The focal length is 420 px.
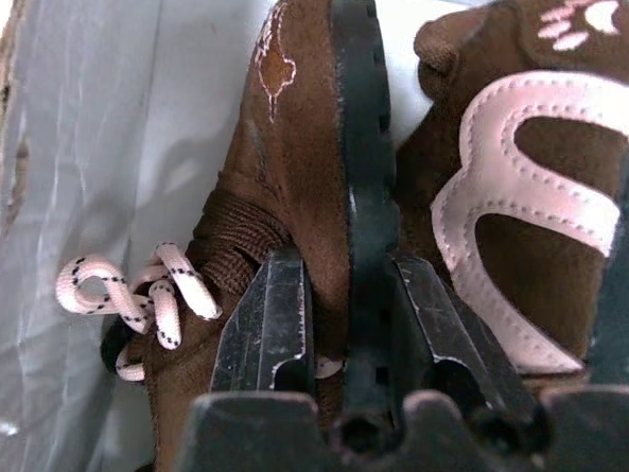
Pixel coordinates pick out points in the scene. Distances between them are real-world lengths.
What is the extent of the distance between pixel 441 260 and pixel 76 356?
10.0 cm

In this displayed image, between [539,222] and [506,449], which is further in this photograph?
[539,222]

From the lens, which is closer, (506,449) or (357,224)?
(506,449)

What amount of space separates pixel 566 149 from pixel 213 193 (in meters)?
0.090

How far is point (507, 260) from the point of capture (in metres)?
0.100

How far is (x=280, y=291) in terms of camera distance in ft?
0.268

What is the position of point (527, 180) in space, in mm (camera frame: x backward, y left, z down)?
(-96, -49, -13)

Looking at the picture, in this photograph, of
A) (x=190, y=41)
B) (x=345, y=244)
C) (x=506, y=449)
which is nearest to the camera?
(x=506, y=449)

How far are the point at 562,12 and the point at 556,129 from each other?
0.094ft

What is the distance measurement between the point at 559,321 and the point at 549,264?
0.013 m

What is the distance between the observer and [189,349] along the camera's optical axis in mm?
99

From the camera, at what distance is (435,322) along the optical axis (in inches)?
2.84

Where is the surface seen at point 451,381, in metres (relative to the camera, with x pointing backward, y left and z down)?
(-0.067, -0.022, 0.023)

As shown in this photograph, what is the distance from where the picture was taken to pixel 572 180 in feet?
0.302

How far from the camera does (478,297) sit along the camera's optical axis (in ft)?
0.345

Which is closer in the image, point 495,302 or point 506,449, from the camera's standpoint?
point 506,449

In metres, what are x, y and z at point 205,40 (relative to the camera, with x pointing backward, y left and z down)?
(-0.129, 0.034, -0.061)

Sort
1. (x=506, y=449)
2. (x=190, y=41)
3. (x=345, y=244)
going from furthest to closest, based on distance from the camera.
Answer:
(x=190, y=41) > (x=345, y=244) > (x=506, y=449)

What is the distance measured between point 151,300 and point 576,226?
99 millimetres

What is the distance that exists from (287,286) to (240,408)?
0.104 feet

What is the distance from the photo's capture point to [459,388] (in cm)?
6.5

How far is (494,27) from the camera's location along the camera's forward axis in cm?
10.5

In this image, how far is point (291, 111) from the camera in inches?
3.81
